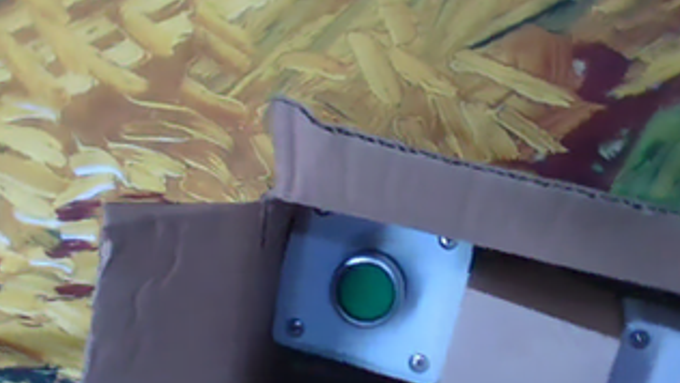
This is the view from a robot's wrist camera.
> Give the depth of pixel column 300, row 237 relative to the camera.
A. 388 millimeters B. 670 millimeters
A. 388 millimeters
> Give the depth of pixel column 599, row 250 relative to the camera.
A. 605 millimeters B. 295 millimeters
B. 295 millimeters
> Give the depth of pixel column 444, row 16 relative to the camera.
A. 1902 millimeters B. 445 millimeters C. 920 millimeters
B. 445 millimeters
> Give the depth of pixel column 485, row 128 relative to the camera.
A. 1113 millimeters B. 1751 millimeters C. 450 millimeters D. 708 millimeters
C. 450 millimeters
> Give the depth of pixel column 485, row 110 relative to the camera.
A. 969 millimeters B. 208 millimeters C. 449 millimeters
C. 449 millimeters
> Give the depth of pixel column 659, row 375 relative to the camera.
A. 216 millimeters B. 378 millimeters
B. 378 millimeters
